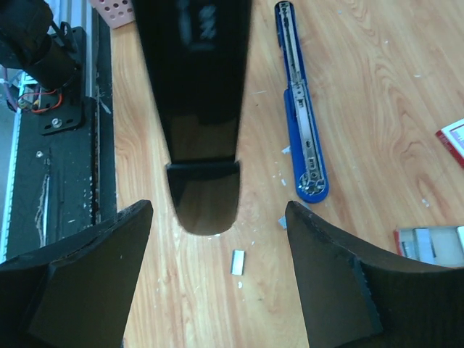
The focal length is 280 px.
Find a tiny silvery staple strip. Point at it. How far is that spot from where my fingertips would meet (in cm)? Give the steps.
Where the fingertips would meet: pixel (217, 209), depth ≈ 14.9 cm
Tiny silvery staple strip: pixel (239, 254), depth ≈ 31.4 cm
Ahead = object depth - fingertip depth = 31.4 - 14.9 = 16.5 cm
Right of the fingertips ≈ 1.7 cm
Down from the fingertips ≈ 7.2 cm
Straight-line distance = √(ahead² + right² + down²) = √(16.5² + 1.7² + 7.2²) = 18.1 cm
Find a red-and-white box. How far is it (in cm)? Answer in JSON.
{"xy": [450, 135], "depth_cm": 31.0}
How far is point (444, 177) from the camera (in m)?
0.307
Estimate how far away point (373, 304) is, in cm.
6.1
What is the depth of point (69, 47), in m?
0.445
